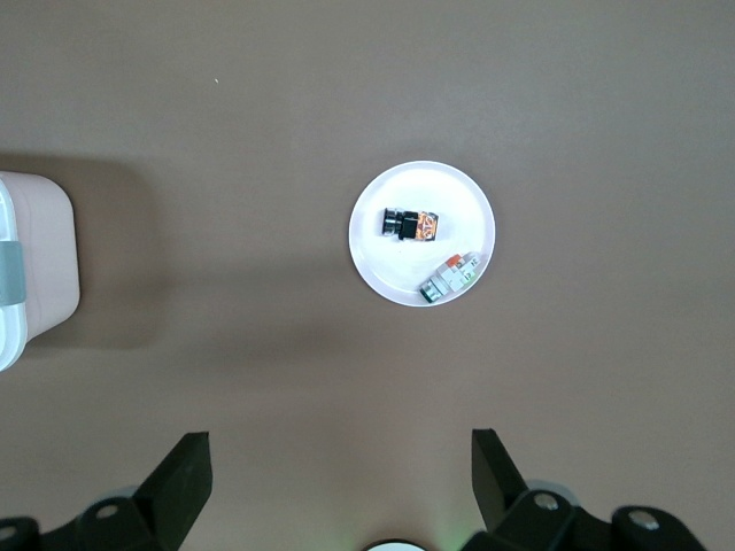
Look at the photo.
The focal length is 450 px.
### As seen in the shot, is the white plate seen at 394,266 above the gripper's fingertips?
yes

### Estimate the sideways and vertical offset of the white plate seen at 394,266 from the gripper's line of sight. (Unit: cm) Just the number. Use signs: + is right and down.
+4.7, -2.4

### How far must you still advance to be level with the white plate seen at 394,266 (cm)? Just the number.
42.5

